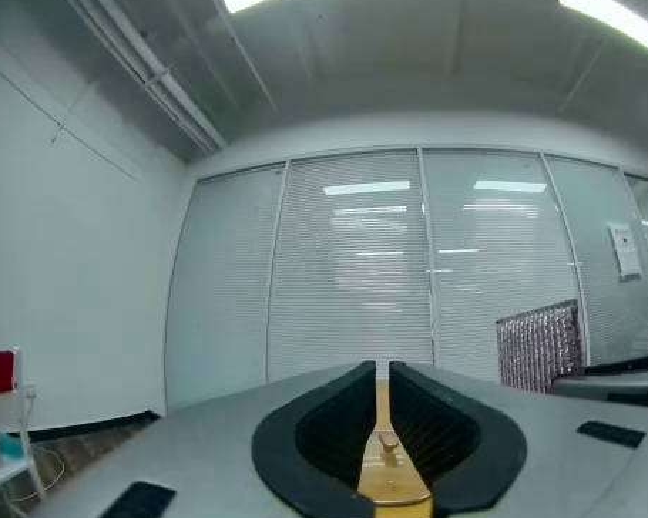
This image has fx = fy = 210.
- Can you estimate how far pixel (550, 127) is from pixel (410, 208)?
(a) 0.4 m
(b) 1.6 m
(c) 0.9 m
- (b)
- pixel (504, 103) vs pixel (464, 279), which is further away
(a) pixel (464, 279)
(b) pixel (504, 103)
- (b)
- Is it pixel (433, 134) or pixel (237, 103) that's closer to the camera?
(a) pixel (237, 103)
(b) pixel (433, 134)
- (b)
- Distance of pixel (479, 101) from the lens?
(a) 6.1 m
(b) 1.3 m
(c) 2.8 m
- (b)
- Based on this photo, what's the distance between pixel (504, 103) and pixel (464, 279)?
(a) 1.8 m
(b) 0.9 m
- (a)
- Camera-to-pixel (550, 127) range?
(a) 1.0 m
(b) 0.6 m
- (a)
